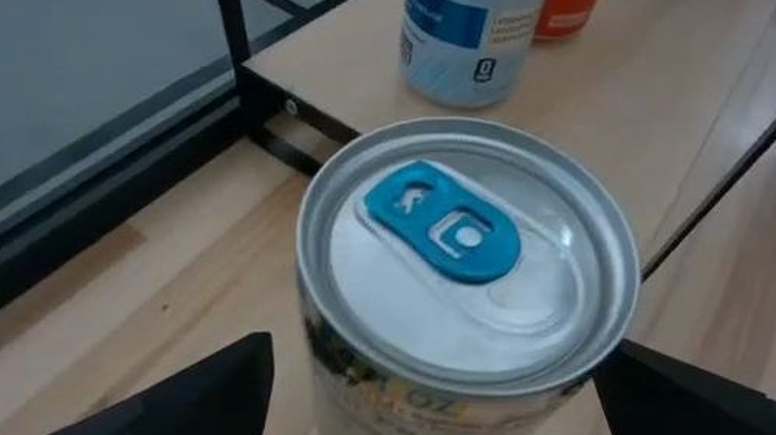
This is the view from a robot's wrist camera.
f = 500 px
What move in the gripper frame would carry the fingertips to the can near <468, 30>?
0.015 m to the right, 0.079 m up and 0.118 m forward.
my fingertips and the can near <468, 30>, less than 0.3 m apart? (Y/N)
Y.
